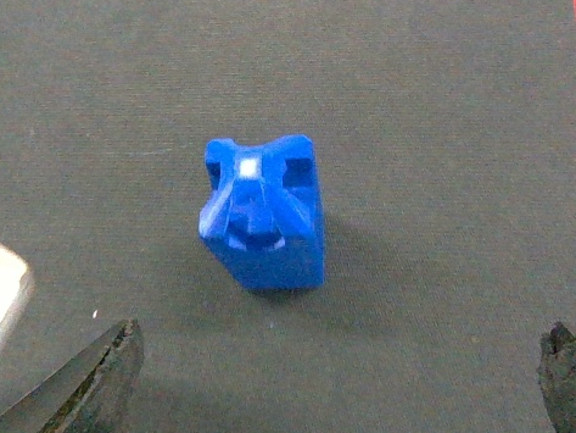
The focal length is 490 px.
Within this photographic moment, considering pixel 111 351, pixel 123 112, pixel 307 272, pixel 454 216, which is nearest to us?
pixel 111 351

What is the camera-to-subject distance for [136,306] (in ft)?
0.863

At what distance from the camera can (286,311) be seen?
9.95 inches

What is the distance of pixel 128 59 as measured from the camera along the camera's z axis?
337 mm

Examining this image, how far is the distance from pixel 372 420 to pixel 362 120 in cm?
16.9

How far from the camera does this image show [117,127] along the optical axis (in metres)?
0.313

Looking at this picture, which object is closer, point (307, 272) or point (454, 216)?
point (307, 272)

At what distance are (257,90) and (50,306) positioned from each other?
0.581ft

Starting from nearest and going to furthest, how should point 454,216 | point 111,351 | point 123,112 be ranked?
point 111,351 < point 454,216 < point 123,112

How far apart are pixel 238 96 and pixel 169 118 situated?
0.149 feet

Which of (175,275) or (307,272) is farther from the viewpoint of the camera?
(175,275)

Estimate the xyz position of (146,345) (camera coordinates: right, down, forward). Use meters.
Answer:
(-0.074, 0.067, 0.254)

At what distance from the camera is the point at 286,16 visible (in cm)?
33.6

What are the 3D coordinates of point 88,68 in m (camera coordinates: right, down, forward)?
(-0.137, -0.101, 0.337)

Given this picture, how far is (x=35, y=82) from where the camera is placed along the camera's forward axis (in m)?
0.337

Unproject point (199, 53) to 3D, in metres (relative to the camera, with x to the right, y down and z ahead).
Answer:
(-0.060, -0.110, 0.332)

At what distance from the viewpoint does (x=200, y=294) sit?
26.2cm

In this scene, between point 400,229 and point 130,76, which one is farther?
point 130,76

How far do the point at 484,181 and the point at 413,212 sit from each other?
0.146 feet

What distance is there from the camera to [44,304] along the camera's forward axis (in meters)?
0.270

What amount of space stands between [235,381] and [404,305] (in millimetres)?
94

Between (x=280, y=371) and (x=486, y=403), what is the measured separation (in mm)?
99

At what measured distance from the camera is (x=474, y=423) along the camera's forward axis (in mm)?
224
